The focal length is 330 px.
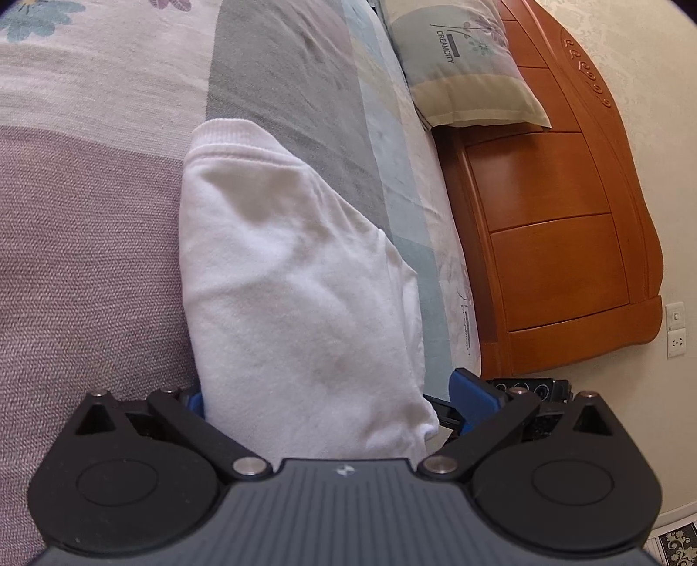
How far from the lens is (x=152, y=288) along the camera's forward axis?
11.5 centimetres

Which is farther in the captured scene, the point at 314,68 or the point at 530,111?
the point at 530,111

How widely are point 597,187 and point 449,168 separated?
447mm

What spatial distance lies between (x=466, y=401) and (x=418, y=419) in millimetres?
130

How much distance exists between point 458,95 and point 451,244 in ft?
1.232

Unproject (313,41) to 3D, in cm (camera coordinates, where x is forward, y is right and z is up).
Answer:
(27.4, -3.4, 27.4)

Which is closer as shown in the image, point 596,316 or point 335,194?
point 335,194

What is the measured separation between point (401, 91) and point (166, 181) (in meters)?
0.614

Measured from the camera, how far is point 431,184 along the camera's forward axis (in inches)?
23.84

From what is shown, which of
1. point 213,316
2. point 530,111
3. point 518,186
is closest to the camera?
point 213,316

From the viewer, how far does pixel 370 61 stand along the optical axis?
0.447 meters

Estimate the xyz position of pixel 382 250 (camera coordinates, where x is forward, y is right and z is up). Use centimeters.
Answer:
(23.1, 2.7, 3.1)

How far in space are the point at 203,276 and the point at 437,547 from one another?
11.1 centimetres

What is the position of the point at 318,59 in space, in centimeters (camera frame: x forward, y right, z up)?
(28.0, -2.9, 25.0)

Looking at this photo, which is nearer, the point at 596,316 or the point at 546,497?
the point at 546,497

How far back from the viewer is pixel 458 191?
792mm

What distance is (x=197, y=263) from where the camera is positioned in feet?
0.370

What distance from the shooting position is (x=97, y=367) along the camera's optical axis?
87 mm

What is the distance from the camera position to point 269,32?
0.684ft

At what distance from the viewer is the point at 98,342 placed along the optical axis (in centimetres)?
9.0

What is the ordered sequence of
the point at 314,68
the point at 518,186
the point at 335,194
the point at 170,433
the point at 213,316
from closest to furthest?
the point at 170,433
the point at 213,316
the point at 335,194
the point at 314,68
the point at 518,186

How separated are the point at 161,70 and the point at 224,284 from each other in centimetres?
12.8

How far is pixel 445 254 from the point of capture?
22.56 inches
